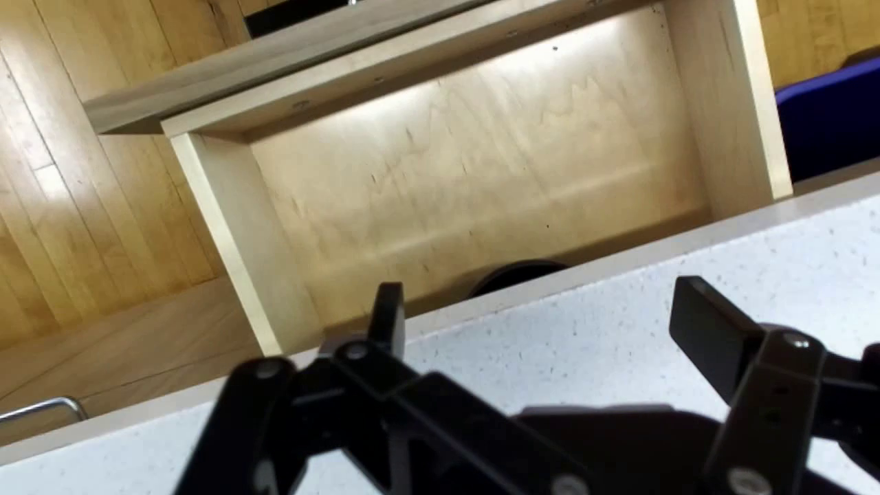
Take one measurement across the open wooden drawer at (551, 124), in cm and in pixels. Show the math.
True size ~ 36.5 cm
Edges: (211, 230), (765, 58)
Size in pixels = sqrt((765 - 211)**2 + (230 - 58)**2) = 580 px
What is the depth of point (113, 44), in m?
1.07
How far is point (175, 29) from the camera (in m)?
1.06
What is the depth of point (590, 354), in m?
0.28
